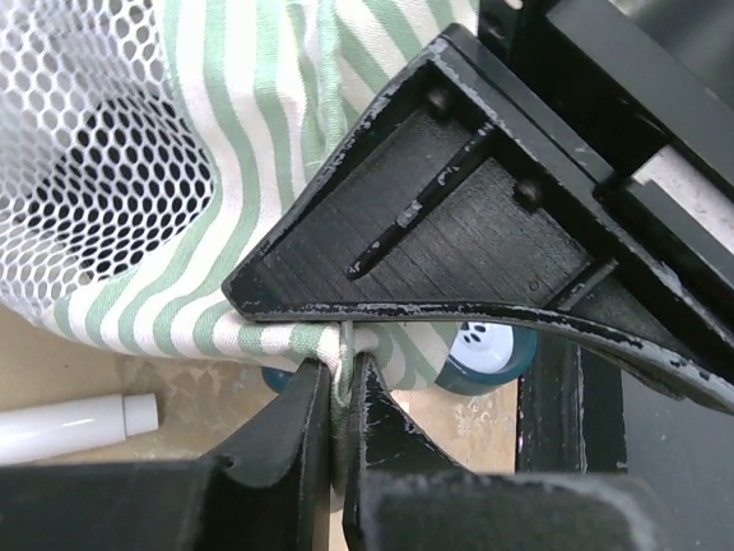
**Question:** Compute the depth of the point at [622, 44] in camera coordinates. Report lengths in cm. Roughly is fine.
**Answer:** approx. 9cm

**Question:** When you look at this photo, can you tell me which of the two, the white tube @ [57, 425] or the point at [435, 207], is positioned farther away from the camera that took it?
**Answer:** the white tube @ [57, 425]

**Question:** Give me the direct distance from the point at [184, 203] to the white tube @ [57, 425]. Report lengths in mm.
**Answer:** approx. 220mm

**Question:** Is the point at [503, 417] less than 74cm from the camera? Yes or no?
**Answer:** yes

